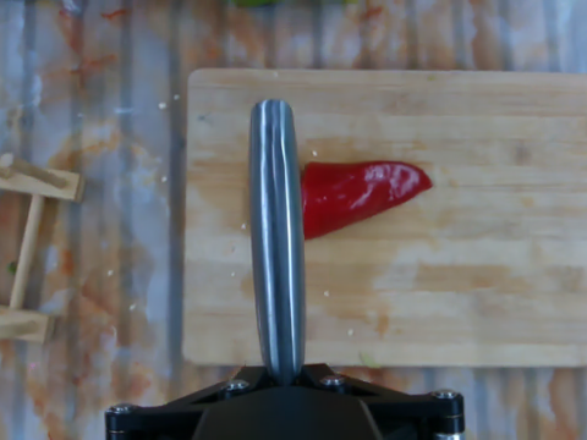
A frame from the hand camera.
Depth reading at point (176, 221)?
45.0 centimetres.
Point (48, 75) is how far from the camera?
46.4 centimetres.
Say the depth of point (171, 80).
46.6 centimetres.
From where this photo was taken, how far away is point (231, 133)?
44.4 centimetres.
